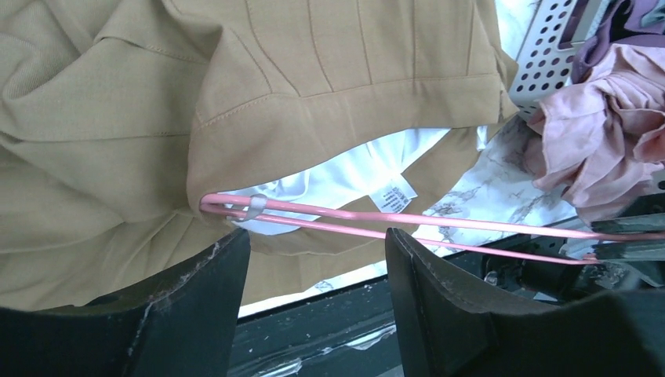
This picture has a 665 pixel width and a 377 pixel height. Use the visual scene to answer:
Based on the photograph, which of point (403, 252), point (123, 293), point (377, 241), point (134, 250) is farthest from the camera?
point (377, 241)

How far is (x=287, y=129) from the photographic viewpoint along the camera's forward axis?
178 mm

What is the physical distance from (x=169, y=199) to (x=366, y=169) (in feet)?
0.551

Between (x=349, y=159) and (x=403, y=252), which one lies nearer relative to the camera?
(x=403, y=252)

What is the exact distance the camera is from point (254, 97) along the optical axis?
171mm

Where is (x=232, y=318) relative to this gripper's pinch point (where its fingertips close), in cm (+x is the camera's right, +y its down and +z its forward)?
(-2.9, 2.5, -3.0)

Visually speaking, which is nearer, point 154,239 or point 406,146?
point 154,239

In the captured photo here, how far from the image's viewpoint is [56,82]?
157mm

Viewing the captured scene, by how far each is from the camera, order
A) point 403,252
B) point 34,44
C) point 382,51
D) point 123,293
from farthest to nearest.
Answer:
point 382,51 → point 34,44 → point 403,252 → point 123,293

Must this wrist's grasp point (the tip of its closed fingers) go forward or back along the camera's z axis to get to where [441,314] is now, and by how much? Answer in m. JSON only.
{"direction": "back", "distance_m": 0.075}

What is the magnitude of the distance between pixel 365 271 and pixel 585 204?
280 mm

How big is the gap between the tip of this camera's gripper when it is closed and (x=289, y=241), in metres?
0.066

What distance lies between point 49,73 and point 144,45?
0.048 meters

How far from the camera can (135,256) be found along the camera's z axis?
23.4 centimetres

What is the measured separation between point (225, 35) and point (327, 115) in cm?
7.9

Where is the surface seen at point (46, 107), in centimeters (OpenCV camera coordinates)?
(-13.4, -3.9, 15.6)

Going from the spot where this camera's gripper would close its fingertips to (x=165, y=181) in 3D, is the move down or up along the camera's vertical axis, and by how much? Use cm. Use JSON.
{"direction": "up", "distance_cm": 2.5}

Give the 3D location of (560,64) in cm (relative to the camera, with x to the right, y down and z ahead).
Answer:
(24.0, -13.7, 35.9)

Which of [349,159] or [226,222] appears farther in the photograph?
[349,159]

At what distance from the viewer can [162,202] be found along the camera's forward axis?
0.649 feet

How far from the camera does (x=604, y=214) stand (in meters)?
0.449

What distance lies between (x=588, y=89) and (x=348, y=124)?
25.7cm

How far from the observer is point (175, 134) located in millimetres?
195

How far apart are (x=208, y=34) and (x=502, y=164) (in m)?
0.396

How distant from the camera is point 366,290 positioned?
14.78 inches

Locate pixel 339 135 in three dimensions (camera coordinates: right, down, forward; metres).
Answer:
(0.003, -0.038, 0.228)

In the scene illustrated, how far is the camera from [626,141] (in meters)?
0.370
